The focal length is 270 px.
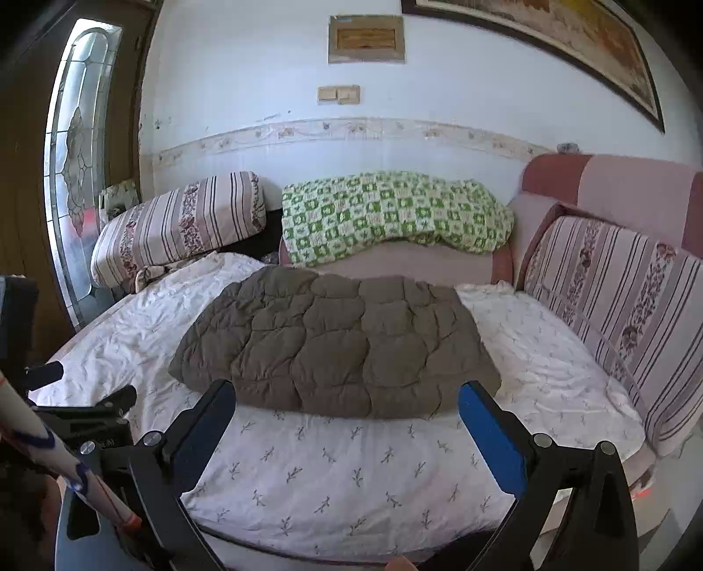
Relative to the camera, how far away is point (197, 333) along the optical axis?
0.43 metres

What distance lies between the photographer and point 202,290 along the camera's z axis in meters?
0.76

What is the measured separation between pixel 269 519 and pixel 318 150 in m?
1.16

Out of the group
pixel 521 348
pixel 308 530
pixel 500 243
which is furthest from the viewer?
pixel 500 243

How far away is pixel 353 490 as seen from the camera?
26.4 centimetres

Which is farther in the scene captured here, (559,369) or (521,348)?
(521,348)

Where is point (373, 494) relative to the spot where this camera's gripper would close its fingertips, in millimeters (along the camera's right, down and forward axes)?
(29, 187, 129)

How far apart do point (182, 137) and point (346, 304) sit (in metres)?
1.26

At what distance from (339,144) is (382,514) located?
1.15 metres

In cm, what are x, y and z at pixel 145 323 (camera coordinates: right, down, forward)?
(-54.3, 5.4, 58.1)

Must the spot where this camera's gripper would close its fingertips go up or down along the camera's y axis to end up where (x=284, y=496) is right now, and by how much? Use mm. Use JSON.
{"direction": "down", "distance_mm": 189}

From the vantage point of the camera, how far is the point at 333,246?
79.9 centimetres

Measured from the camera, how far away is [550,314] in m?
0.63

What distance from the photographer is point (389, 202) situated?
748 mm

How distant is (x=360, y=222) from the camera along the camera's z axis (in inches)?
30.07

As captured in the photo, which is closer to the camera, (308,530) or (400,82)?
(308,530)

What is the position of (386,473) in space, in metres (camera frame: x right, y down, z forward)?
(0.049, 0.210, 0.285)

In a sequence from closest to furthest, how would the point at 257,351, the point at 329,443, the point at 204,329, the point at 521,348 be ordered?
the point at 329,443, the point at 257,351, the point at 204,329, the point at 521,348

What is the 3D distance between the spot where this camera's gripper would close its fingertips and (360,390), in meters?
0.24

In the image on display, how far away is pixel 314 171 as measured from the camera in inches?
40.30

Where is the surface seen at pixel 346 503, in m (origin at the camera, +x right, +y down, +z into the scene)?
(0.000, 0.227, 0.247)

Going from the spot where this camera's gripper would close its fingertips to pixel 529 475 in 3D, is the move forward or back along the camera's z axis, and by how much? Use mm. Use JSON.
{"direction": "back", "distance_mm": 77}

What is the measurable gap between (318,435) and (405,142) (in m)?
1.06

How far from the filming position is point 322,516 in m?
0.23

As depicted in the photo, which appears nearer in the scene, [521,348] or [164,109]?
[521,348]

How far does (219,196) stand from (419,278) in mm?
751

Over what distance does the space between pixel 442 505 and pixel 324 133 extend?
1.19 m
